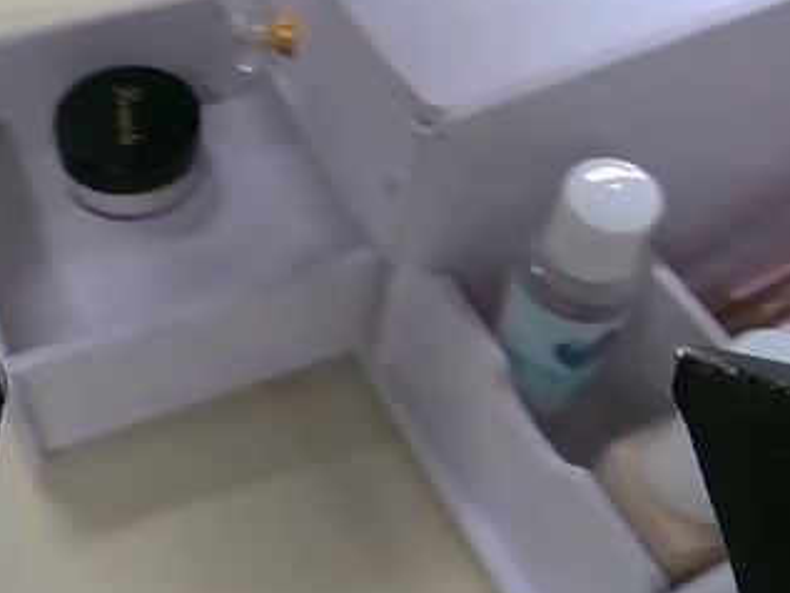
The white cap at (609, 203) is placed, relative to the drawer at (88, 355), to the right in this shot.
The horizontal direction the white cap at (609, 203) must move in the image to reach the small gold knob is left.
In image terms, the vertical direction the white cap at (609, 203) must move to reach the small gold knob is up.
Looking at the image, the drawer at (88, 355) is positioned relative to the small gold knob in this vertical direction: down.
